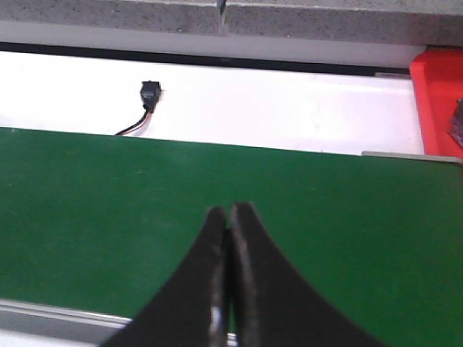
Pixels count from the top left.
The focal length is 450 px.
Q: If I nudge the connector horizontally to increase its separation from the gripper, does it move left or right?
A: left
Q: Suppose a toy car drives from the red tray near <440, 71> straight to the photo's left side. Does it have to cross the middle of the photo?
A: yes
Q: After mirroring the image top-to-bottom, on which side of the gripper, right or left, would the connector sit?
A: left
